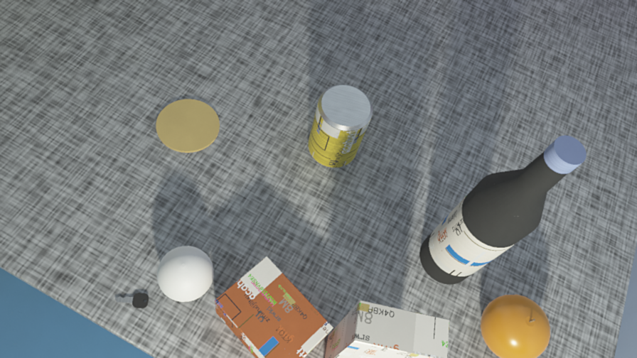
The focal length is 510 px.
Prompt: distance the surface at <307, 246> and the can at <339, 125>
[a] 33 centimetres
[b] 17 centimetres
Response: b

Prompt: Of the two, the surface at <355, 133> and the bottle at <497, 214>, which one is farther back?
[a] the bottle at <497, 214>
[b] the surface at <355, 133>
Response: b

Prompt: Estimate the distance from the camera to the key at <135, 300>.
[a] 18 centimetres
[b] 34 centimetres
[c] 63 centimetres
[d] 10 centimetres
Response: c

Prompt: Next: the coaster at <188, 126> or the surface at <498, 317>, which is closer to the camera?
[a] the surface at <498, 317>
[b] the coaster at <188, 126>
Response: a

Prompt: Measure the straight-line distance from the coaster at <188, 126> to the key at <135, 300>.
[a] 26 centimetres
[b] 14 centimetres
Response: a

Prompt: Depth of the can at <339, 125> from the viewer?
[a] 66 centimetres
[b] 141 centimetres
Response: a

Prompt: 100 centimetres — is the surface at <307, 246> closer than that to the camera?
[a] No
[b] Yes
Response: b

